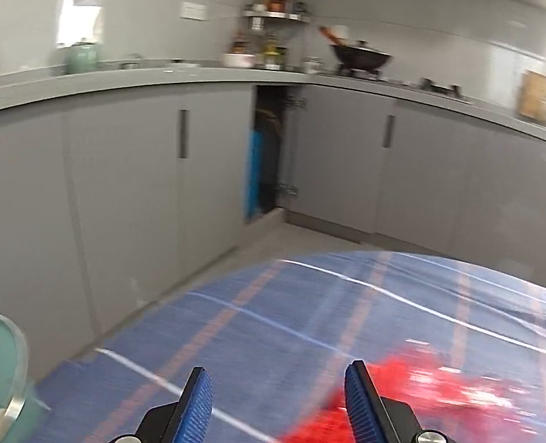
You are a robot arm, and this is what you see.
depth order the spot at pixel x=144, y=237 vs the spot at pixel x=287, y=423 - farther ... the spot at pixel x=144, y=237
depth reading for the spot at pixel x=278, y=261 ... 36.2 centimetres
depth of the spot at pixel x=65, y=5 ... 108.0 centimetres
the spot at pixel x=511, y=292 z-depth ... 34.5 centimetres
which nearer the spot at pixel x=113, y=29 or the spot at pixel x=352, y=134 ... the spot at pixel x=113, y=29
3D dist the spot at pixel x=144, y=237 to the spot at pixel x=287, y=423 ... 94.1 centimetres
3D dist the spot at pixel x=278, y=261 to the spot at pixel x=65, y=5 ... 137.9 centimetres
